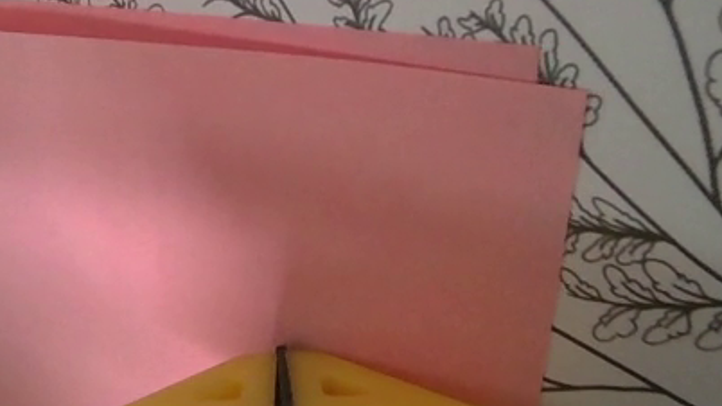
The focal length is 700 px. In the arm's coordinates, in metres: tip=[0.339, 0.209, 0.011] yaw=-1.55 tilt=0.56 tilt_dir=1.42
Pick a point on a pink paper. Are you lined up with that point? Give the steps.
Pink paper: pixel (151, 211)
Going straight down, the gripper lands at: (286, 380)
Gap right in the picture ~ -0.019 m
Gap up in the picture ~ 0.022 m
Picture right, in the arm's axes = (cos(yaw), sin(yaw)) = (cos(-1.55), sin(-1.55)) = (0.021, -1.000)
Picture up, in the arm's axes = (-sin(yaw), cos(yaw)) = (1.000, 0.021)
Move = gap right * picture right + gap up * picture up = -0.019 * (0.021, -1.000) + 0.022 * (1.000, 0.021) = (0.022, 0.019) m
Target = tip + move = (0.339, 0.209) + (0.022, 0.019) = (0.361, 0.228) m
Length of the move = sqrt(0.022**2 + 0.019**2) = 0.029 m
Lined up (within 0.02 m)? 0.029 >= 0.02, so no
